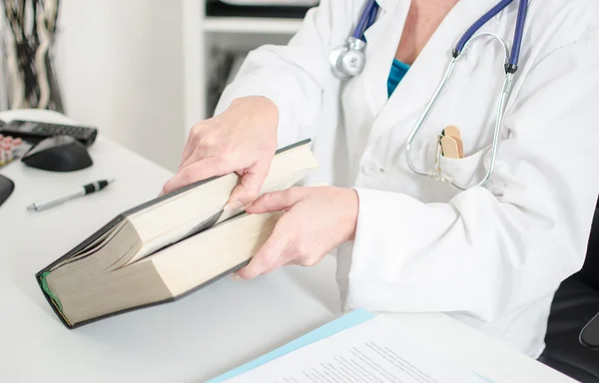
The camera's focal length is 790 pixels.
I'm curious how long the open book at x=166, y=246 is. (Unit: cm) Leave out the unit.
25.1
Which one is farther, camera-wise: the open book at x=166, y=246 or the black pen?
black pen
Let me know whether the stethoscope chest piece exceeds 3.1 cm in width. Answer yes or no.
Yes.
Can you measure the open book at x=166, y=246 to the computer mouse at x=58, y=155 (cm)? Leave out the unit.
38.6
